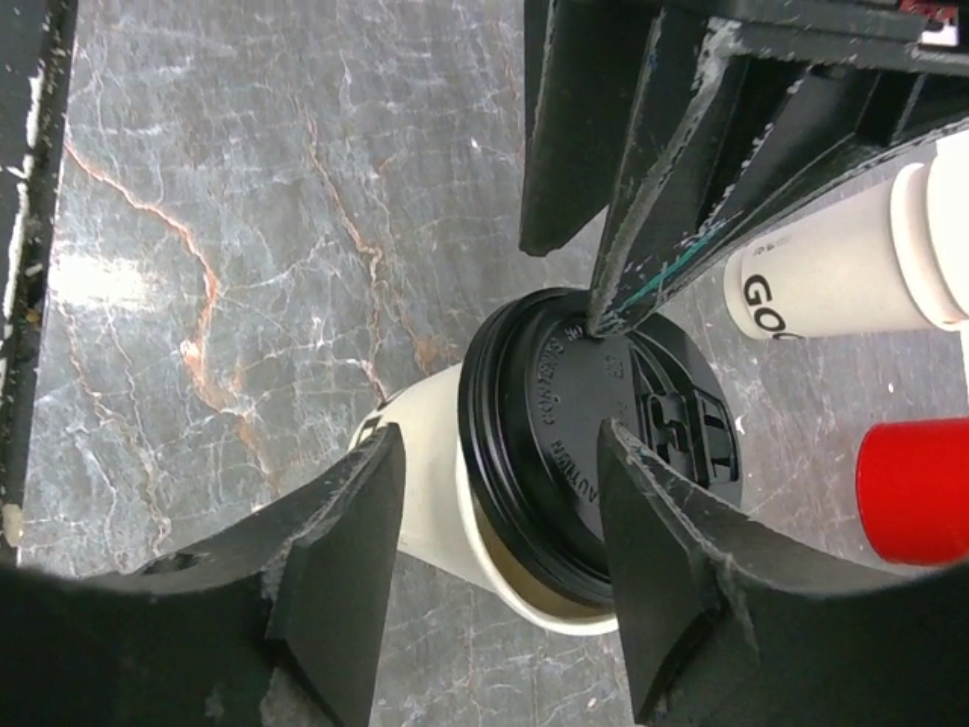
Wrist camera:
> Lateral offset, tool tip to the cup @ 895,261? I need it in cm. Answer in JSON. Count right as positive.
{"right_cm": 18.9}
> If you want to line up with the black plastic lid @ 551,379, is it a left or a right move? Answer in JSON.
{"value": "right"}
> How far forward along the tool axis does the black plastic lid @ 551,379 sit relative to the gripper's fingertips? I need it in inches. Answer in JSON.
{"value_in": 0.7}
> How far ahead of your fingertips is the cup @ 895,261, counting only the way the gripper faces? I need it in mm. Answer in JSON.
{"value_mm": 156}
